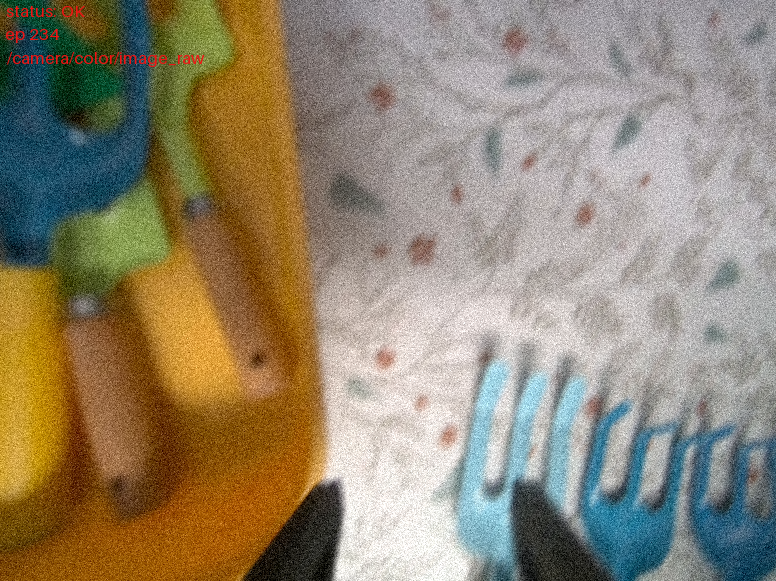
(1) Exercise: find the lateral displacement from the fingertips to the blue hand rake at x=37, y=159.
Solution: 15.1 cm to the left.
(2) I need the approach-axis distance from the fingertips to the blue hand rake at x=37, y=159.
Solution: ~8.3 cm.
